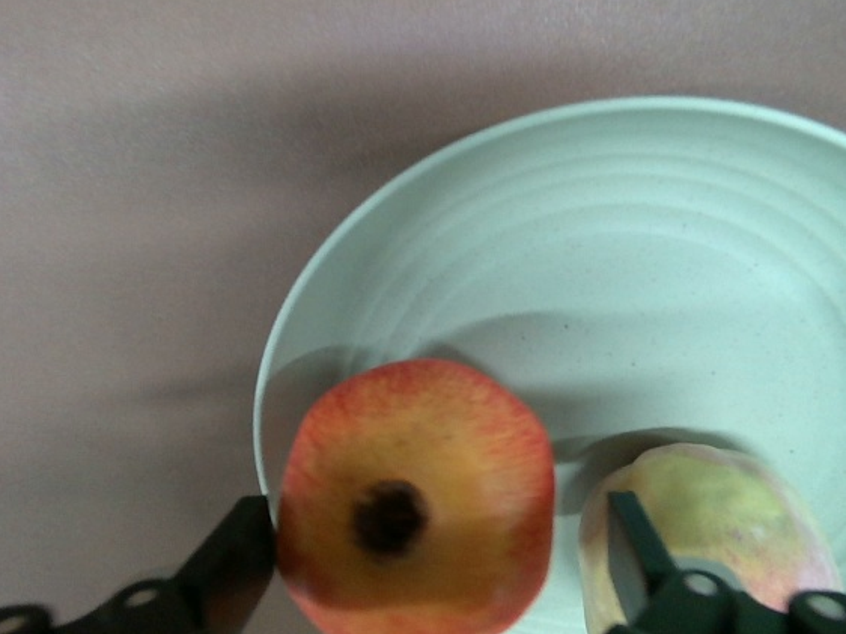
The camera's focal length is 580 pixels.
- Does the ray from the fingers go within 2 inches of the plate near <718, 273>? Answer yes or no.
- no
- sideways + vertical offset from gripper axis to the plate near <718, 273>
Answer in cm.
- right by 8.0 centimetres, then up by 6.6 centimetres
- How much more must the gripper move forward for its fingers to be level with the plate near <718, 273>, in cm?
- 1.0 centimetres
